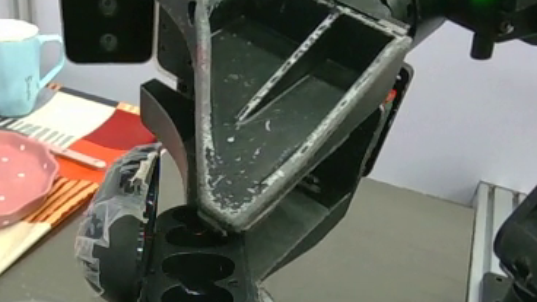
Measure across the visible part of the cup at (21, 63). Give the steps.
Physical span: about 12.0 cm
Edge pixels: (14, 19), (30, 111)
Apparent span = sqrt((30 - 14)^2 + (111 - 19)^2) = 93 px
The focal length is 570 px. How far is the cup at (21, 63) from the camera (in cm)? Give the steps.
Depth = focal length * physical span / apparent span = 570 * 12.0 / 93 = 73.5 cm
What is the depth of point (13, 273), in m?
0.524
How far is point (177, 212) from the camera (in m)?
0.140
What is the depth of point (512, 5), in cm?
24.2
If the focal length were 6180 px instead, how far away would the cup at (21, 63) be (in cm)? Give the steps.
Depth = focal length * physical span / apparent span = 6180 * 12.0 / 93 = 797.4 cm
